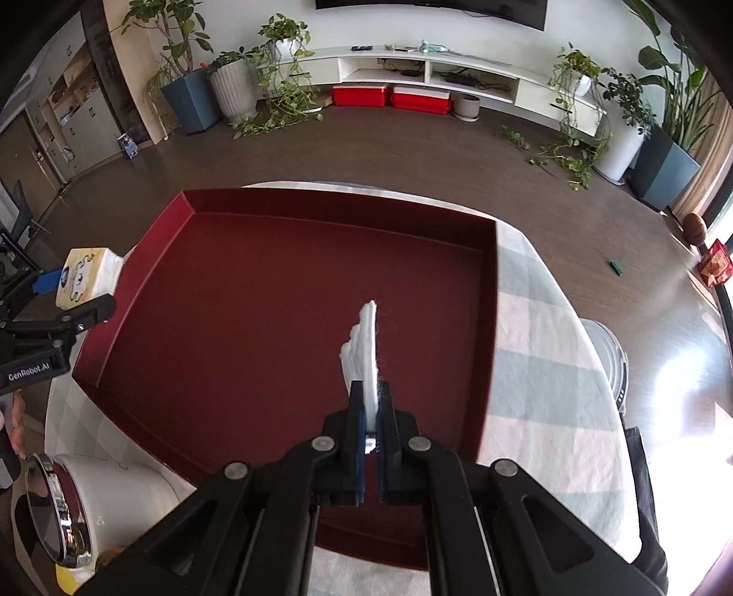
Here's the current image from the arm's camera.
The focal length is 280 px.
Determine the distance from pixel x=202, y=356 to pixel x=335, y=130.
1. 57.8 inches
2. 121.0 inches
1

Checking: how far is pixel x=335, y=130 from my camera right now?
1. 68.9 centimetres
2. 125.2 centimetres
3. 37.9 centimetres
2

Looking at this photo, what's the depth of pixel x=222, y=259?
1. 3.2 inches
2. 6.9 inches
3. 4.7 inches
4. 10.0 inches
4

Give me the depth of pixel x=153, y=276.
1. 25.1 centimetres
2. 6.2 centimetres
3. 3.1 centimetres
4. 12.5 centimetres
1

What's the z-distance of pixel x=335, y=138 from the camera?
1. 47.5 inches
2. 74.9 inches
1

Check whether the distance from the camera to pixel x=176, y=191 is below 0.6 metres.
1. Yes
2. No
2

